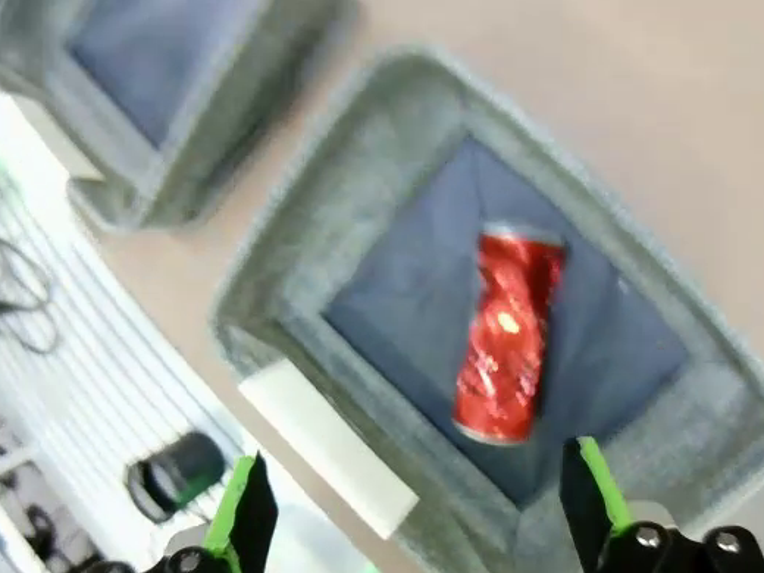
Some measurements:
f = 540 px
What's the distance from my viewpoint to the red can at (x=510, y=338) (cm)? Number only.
31.2

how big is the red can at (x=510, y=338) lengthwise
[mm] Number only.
127

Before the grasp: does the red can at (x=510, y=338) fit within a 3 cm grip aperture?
No.

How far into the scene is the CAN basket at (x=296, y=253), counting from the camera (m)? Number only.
0.353

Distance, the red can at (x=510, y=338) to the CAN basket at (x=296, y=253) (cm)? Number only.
15.2

